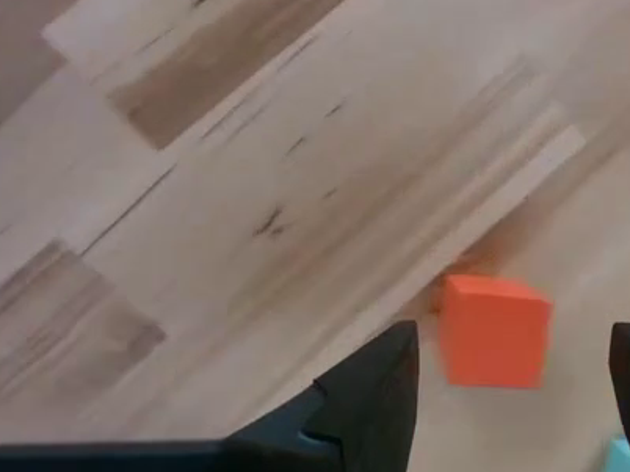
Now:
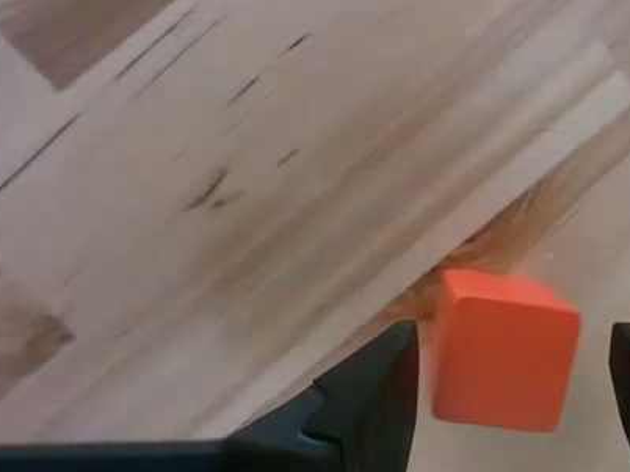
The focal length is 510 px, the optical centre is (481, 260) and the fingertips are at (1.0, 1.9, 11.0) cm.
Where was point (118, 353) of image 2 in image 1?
[200, 348]
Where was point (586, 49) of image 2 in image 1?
[547, 109]
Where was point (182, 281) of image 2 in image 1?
[250, 290]
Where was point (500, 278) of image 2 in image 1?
[491, 279]
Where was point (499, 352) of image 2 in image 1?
[497, 330]
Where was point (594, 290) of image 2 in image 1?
[562, 285]
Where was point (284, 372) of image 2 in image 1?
[327, 359]
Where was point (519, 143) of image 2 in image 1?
[500, 179]
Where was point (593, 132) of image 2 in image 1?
[554, 169]
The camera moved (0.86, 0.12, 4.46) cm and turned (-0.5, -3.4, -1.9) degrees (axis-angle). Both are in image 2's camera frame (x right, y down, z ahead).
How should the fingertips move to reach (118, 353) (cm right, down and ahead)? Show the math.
In image 1: (200, 348)
Lens distortion: small
Without the rotation = (200, 348) rotated by (0.5, 3.4, 1.9) degrees = (236, 332)
Parallax in x = 236 - 118 = 118 px
Pixels from centre = 236 - 481 = -245 px
Depth = (focal length × move right - pixels from centre × move ahead) / parallax = (510 × 0.86 - (-245) × 4.46) / 118 = (438.6 - (-1092.7)) / 118 = 1531.3 / 118 = 13.0 cm
Right of the camera = (x - centre x) × depth / focal length = (118 - 481) × 13.0 / 510 = -9.3 cm
Down from the camera = (y - centre y) × depth / focal length = (353 - 260) × 13.0 / 510 = 2.4 cm
From the fingertips = (right, down, depth) - fingertips = (-9.3, 2.4, 13.0) - (1.0, 1.9, 11.0) = (-10.3, 0.5, 2.0) cm
Would closing now pinch that exact spot? no
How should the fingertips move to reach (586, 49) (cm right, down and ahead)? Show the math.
In image 1: (547, 109)
Lens distortion: small
Without the rotation = (547, 109) rotated by (0.5, 3.4, 1.9) degrees = (583, 105)
Parallax in y = 105 - 49 = 56 px
Pixels from centre = 105 - 260 = -155 px
Depth = (focal length × move down - pixels from centre × move ahead) / parallax = (510 × 0.12 - (-155) × 4.46) / 56 = (61.2 - (-691.3)) / 56 = 752.5 / 56 = 13.4 cm
Right of the camera = (x - centre x) × depth / focal length = (586 - 481) × 13.4 / 510 = 2.8 cm
Down from the camera = (y - centre y) × depth / focal length = (49 - 260) × 13.4 / 510 = -5.5 cm
From the fingertips = (right, down, depth) - fingertips = (2.8, -5.5, 13.4) - (1.0, 1.9, 11.0) = (1.8, -7.4, 2.4) cm
Would closing now pinch that exact spot? no
